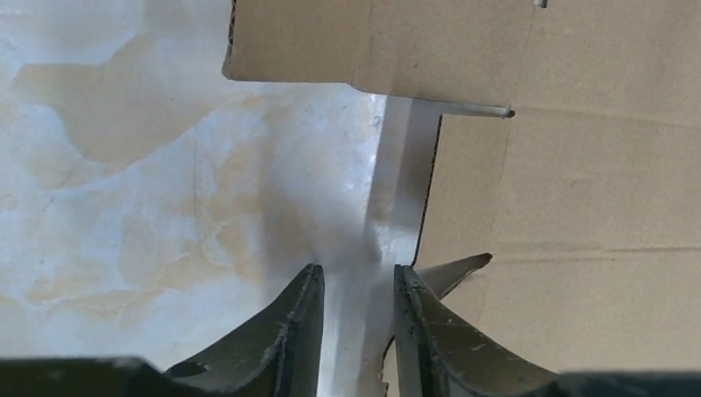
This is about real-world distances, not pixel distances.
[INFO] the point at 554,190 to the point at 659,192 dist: 2.0 in.
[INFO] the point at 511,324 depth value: 7.1 in.
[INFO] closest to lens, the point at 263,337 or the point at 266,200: The point at 263,337.
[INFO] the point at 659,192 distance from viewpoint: 7.3 in.
